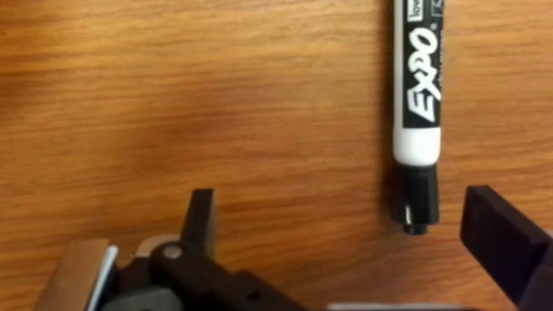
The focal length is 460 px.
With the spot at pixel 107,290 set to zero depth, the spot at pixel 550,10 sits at 8.7 cm.
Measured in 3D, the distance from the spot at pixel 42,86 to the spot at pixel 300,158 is 10.5 cm.
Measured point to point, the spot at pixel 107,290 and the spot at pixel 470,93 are 16.0 cm apart.
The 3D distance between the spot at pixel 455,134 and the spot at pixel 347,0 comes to 7.2 cm.
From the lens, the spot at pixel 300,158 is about 19.0 cm away.
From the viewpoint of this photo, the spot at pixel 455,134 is 19.6 cm away.
